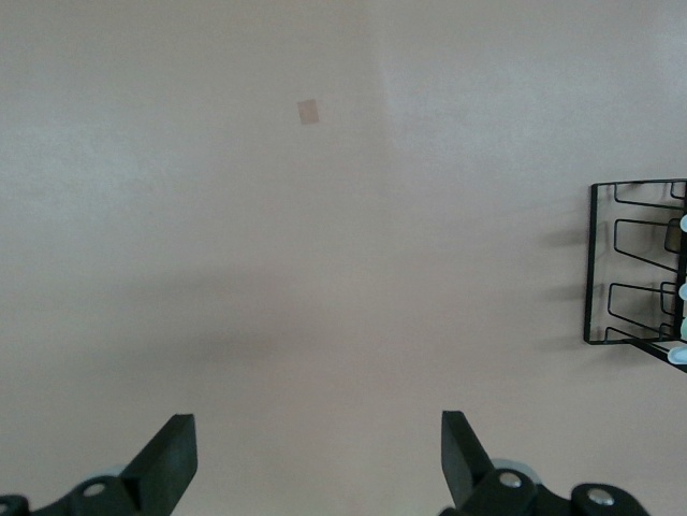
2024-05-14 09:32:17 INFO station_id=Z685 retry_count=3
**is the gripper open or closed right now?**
The gripper is open, with its two fingers well apart.

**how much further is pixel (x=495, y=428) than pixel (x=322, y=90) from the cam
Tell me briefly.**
About 81 mm further away.

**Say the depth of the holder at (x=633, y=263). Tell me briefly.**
Its depth is about 575 mm.

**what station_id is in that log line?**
The station_id is Z685.

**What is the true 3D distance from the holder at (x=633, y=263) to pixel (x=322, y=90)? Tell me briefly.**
Just about 487 mm.

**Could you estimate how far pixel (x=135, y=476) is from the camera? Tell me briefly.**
Its depth is about 114 mm.

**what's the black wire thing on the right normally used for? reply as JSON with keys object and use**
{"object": "black wire rack", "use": "holding or organizing items"}

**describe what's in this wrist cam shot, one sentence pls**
Two black gripper fingers reach in from the bottom edge over a plain pale surface, with a black wire rack partly in view at the right and a small tan square mark near the top.

